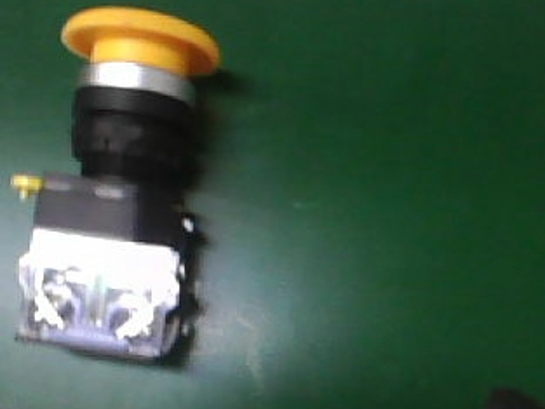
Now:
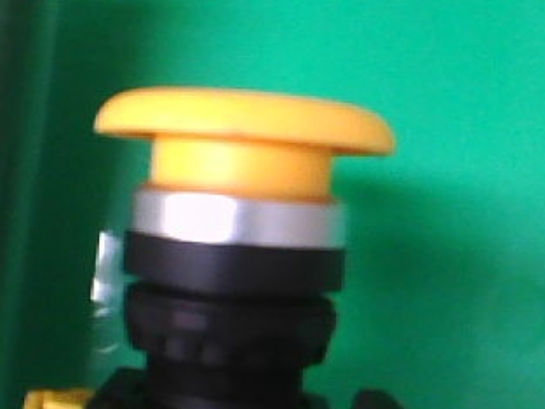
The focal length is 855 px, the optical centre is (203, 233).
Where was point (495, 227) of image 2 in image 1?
out of view
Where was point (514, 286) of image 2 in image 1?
out of view
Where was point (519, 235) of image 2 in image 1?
out of view
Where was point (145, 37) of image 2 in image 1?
out of view
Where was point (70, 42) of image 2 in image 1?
out of view
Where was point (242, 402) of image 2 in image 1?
moved
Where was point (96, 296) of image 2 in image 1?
out of view
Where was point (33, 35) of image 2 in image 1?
out of view
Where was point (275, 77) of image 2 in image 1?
out of view
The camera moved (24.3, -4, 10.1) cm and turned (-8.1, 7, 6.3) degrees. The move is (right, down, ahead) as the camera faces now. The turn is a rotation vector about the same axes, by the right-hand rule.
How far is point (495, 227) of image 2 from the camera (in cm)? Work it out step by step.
Same point in image 1: out of view, so can't triangulate
Depth by eye: about 19.2 cm
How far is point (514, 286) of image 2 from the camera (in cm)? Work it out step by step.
Same point in image 1: out of view, so can't triangulate
Depth by eye: about 19.1 cm
